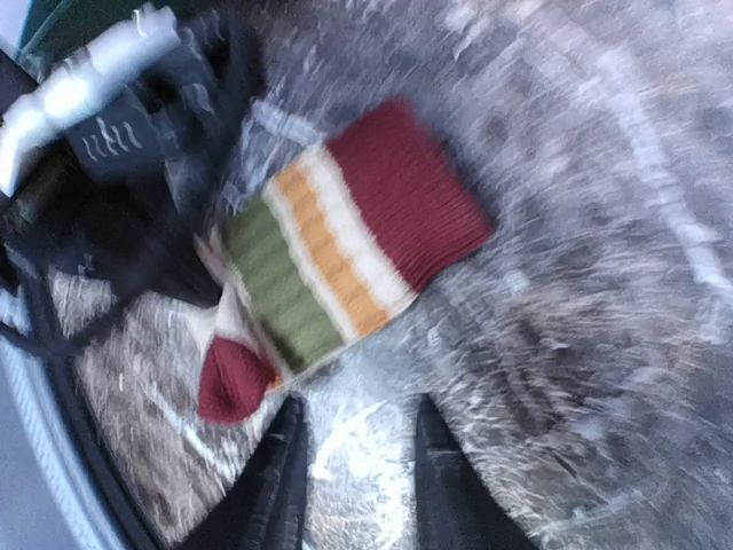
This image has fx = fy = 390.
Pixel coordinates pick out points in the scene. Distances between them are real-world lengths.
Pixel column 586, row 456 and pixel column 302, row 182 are 162 mm apart.
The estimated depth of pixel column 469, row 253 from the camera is 147 mm.
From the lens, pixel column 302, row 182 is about 161 mm away.
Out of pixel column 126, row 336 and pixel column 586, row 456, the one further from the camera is pixel column 126, row 336.
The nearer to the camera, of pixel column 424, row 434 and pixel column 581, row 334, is pixel column 424, row 434.
